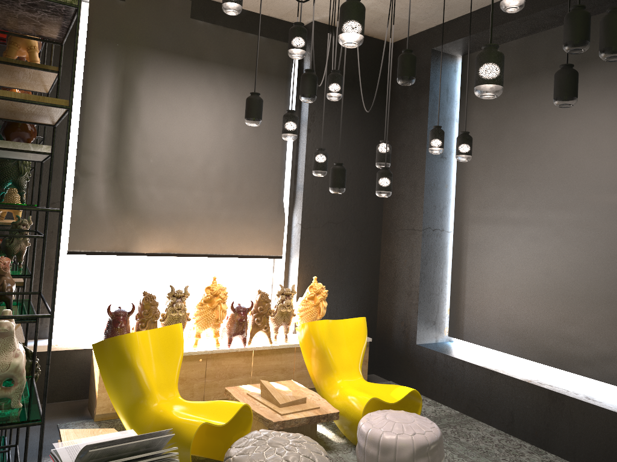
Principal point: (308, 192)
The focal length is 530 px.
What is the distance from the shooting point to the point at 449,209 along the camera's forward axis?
593 centimetres

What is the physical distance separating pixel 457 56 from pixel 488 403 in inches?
144

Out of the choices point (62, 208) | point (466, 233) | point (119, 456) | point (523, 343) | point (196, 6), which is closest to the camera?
point (62, 208)

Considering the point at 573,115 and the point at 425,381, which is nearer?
the point at 573,115

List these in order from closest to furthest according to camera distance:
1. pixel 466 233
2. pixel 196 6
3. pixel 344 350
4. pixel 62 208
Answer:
pixel 62 208
pixel 344 350
pixel 196 6
pixel 466 233

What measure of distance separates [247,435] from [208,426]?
649 mm

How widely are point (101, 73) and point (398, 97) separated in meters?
3.24

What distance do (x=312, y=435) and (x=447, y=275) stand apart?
98.8 inches

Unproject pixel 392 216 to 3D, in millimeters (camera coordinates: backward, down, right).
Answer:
(-6156, 276, 971)

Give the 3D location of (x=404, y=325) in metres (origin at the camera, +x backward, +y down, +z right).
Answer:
(-5.83, 1.46, 1.05)

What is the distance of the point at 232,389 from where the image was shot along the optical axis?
440cm

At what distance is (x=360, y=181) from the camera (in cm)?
615

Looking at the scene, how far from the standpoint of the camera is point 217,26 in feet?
18.1

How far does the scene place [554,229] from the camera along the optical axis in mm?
4852

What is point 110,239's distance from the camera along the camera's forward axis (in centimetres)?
494

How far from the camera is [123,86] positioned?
5.01 metres

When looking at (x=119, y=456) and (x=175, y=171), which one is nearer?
(x=119, y=456)

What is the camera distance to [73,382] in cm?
477

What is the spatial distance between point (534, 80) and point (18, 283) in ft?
15.3

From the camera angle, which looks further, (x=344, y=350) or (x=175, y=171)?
(x=175, y=171)

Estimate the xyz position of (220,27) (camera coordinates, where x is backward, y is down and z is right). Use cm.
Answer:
(-553, -171, -91)

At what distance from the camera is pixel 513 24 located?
5.00 m

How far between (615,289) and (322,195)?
2.91 meters
